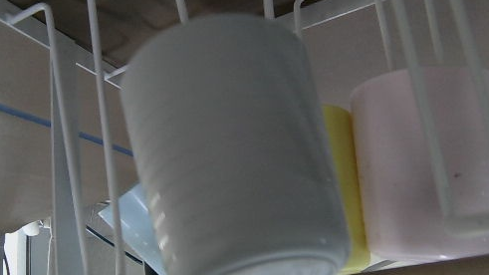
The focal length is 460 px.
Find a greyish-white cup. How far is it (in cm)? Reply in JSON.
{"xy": [231, 174], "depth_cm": 11.8}
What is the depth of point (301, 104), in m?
0.130
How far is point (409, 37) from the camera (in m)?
0.150
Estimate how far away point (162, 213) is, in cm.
12.8
